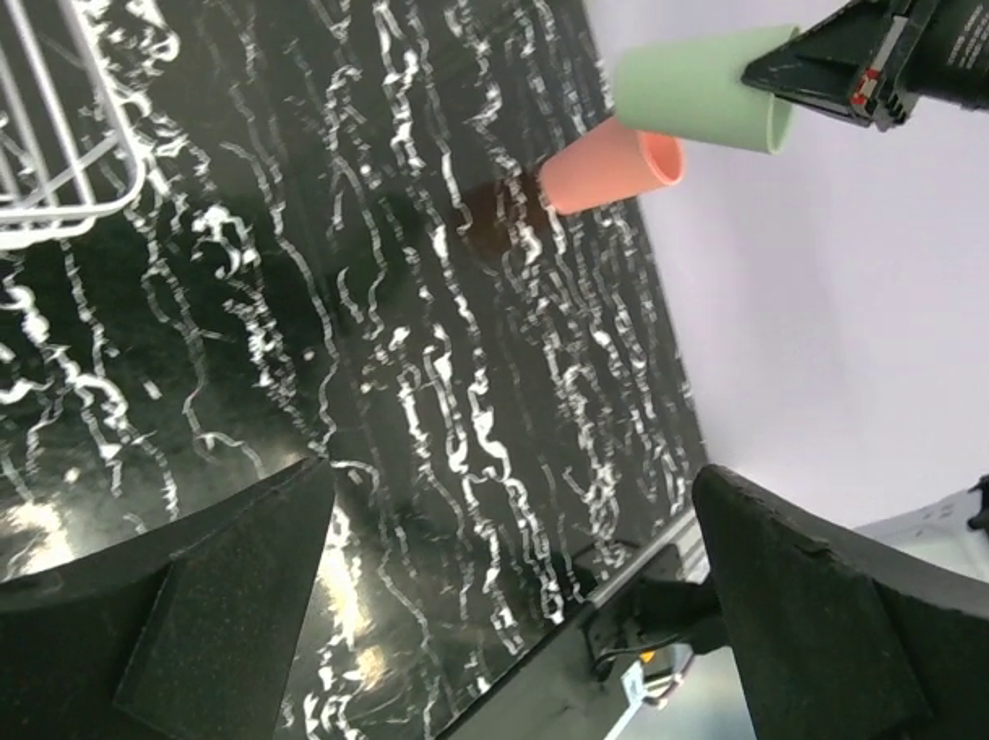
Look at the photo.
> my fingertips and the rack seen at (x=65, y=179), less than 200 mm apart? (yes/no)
no
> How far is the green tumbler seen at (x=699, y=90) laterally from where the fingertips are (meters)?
0.129 m right, approximately.
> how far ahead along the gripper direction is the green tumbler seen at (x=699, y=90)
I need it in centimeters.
About 38.8 cm.
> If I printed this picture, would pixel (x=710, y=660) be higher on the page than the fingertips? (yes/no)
No.
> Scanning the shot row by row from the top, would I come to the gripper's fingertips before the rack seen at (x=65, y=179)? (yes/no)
No.
